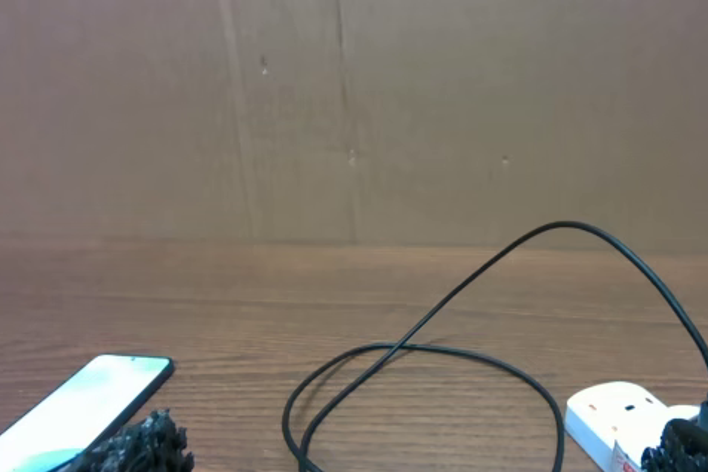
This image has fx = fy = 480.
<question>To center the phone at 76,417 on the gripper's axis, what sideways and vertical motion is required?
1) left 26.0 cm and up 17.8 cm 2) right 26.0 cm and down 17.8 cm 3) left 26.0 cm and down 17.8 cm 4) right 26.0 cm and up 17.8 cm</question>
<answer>3</answer>
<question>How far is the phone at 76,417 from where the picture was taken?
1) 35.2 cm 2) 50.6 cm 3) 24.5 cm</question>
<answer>1</answer>
